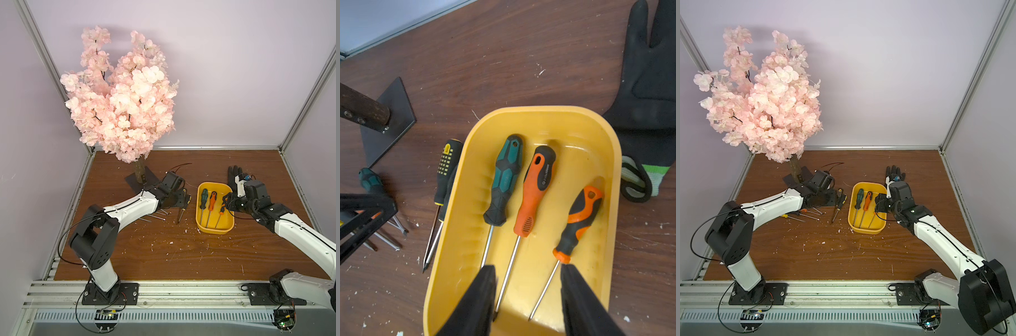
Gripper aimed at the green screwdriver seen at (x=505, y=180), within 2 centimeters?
No.
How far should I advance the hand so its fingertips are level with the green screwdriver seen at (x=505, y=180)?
Approx. 13.9 centimeters.
